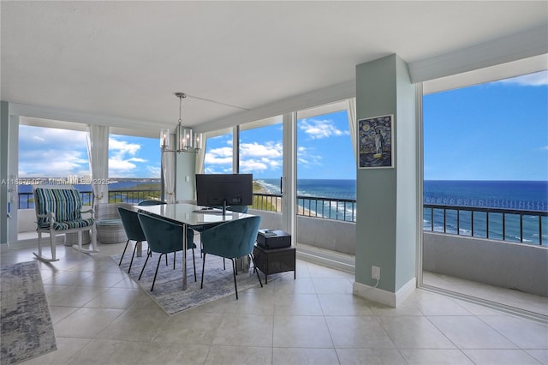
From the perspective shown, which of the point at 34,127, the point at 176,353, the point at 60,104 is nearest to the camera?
the point at 176,353

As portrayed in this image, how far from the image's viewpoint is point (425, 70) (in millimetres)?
2541

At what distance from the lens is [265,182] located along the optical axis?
15.6 ft

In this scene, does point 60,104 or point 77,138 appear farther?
point 77,138

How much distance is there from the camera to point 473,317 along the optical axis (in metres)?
2.22

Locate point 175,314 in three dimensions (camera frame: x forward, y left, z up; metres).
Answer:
(2.21, 0.85, -1.15)

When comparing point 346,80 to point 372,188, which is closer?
point 372,188

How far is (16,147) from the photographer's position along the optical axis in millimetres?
4211

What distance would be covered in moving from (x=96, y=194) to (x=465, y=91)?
6.27 meters

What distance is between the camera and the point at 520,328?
6.74ft

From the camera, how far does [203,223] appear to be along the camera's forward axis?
255 centimetres

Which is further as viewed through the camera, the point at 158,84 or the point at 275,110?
the point at 275,110

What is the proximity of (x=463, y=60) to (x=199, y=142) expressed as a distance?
3.03m

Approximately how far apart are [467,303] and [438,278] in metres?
0.65

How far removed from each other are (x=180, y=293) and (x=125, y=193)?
4.05 meters

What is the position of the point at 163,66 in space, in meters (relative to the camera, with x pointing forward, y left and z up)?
(2.69, 1.17, 1.23)

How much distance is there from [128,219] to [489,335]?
12.5 feet

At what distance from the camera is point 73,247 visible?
4285 millimetres

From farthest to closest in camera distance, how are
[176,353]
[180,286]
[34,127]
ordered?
[34,127]
[180,286]
[176,353]

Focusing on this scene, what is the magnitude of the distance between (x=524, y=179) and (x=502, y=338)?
161 cm

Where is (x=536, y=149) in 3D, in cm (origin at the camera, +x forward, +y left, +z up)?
(254, -262, 33)

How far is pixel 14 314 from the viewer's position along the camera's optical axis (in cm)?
220

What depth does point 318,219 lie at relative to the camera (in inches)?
166
